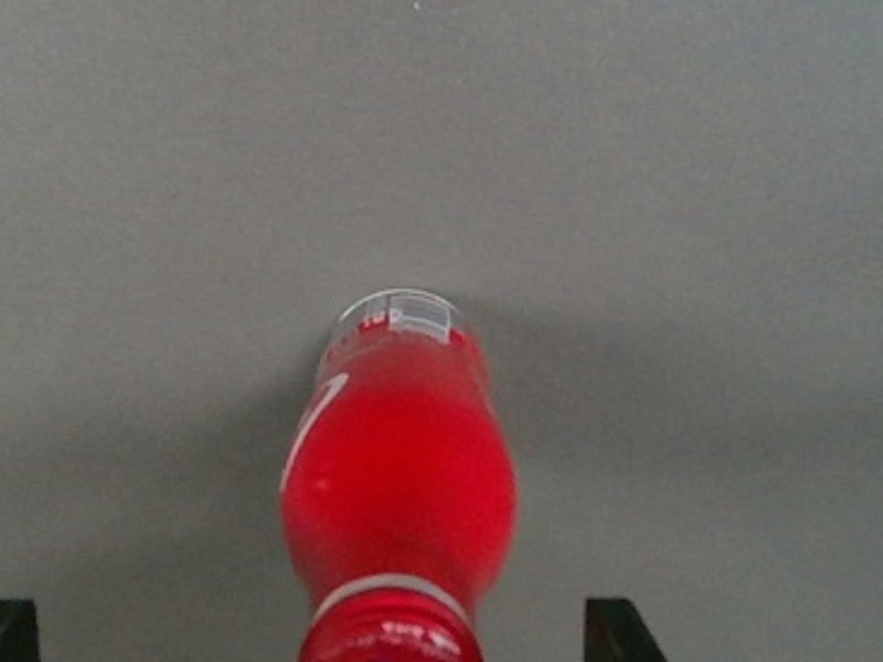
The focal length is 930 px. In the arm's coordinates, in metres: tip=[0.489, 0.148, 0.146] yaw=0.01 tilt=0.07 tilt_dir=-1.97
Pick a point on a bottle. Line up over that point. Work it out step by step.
Bottle: at (395, 540)
Going straight down, the gripper lands at: (301, 616)
Offset right in the picture ≈ 0.016 m
Offset up in the picture ≈ 0.013 m
Picture right, in the arm's axes = (cos(yaw), sin(yaw)) = (cos(0.01), sin(0.01)) = (1.000, 0.010)
Picture up, in the arm's axes = (-sin(yaw), cos(yaw)) = (-0.010, 1.000)
Move = offset right × picture right + offset up × picture up = 0.016 × (1.000, 0.010) + 0.013 × (-0.010, 1.000) = (0.016, 0.013) m
Target = tip + move = (0.489, 0.148) + (0.016, 0.013) = (0.505, 0.161) m
Distance to move = √(0.016² + 0.013²) = 0.021 m
Lined up to begin with (within 0.02 m)? 0.021 ≥ 0.02, so no
